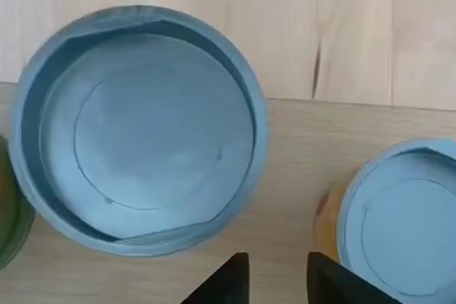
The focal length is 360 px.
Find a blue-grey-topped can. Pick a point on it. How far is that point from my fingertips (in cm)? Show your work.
Where the fingertips would meet: at (276, 266), depth ≈ 11.0 cm
Blue-grey-topped can: at (140, 114), depth ≈ 9.6 cm
Forward = object depth - fingertip depth = 9.6 - 11.0 = -1.4 cm
Right of the fingertips ≈ -3.8 cm
Down from the fingertips ≈ -4.3 cm
Distance = √(forward² + right² + down²) = √((-1.4)² + (-3.8)² + (-4.3)²) = 5.9 cm
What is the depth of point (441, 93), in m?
0.20
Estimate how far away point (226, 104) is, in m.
0.10
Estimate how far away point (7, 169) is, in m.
0.13
